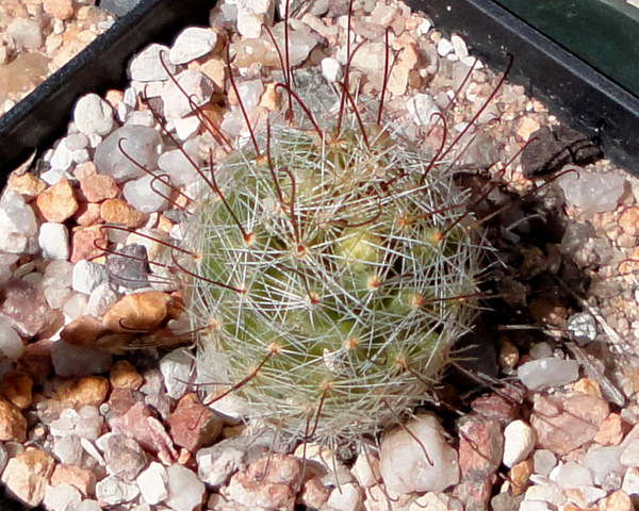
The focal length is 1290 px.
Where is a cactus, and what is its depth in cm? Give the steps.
Location: (332, 279)
Endpoints: (310, 439), (355, 116)
Size in pixels = √((355 - 310)² + (439 - 116)²) = 326 px
Physical size ≈ 3.5 cm
Distance from the camera = focal length × physical size / size in pixels = 1290 × 3.5 / 326 = 13.8 cm
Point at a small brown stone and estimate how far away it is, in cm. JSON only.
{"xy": [567, 421], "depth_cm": 16.2}
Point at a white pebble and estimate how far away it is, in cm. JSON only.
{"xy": [414, 457], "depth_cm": 15.4}
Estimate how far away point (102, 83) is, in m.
0.19
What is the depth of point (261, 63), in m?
0.19
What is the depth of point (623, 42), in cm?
18.1
